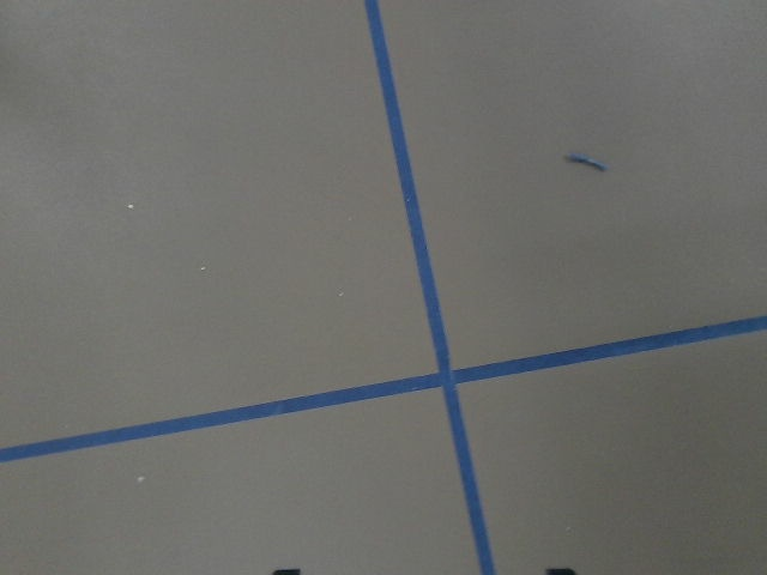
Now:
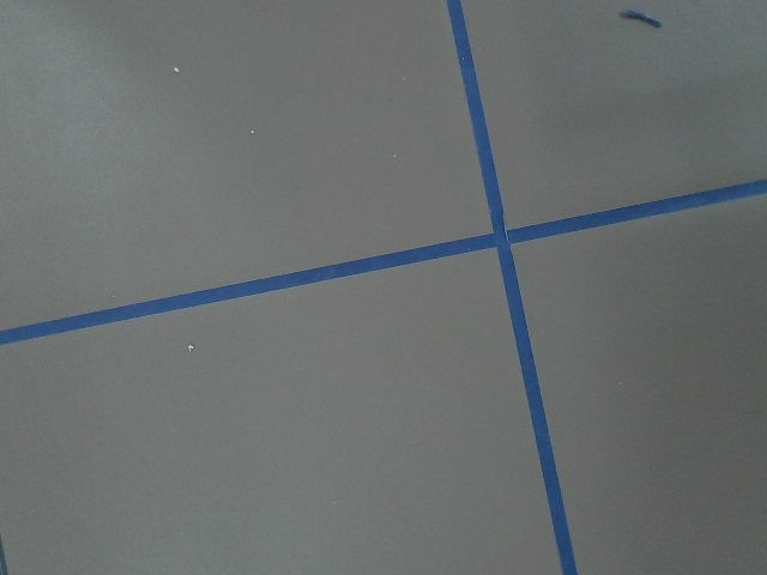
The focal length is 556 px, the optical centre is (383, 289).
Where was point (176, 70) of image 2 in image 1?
[131, 206]
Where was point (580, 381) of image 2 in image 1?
[524, 524]
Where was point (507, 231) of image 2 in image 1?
[452, 371]
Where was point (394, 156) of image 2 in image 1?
[342, 294]
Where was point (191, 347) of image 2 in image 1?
[140, 478]
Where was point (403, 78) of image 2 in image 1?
[351, 218]
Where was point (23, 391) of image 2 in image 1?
out of view
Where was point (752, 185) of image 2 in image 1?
[696, 329]
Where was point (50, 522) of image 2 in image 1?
out of view
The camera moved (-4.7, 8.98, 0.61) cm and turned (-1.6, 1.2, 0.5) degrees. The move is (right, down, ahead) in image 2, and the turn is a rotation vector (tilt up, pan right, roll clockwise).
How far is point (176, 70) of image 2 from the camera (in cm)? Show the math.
Same point in image 1: (131, 206)
Lens distortion: small
With the camera's turn undone = (131, 206) rotated by (1.6, -1.2, -0.5) degrees = (115, 191)
Shift in y = 191 - 70 = 121 px
Pixels from centre = 191 - 289 = -98 px
Depth = (focal length * move down - pixels from centre * move ahead) / shift = (556 * 8.98 - (-98) * 0.61) / 121 = (4992.88 - (-59.78)) / 121 = 5052.66 / 121 = 41.8 cm
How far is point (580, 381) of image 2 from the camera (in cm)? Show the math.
Same point in image 1: (524, 524)
Lens distortion: small
With the camera's turn undone = (524, 524) rotated by (1.6, -1.2, -0.5) degrees = (512, 504)
Shift in y = 504 - 381 = 123 px
Pixels from centre = 504 - 289 = 215 px
Depth = (focal length * move down - pixels from centre * move ahead) / shift = (556 * 8.98 - 215 * 0.61) / 123 = (4992.88 - 131.15) / 123 = 4861.73 / 123 = 39.5 cm
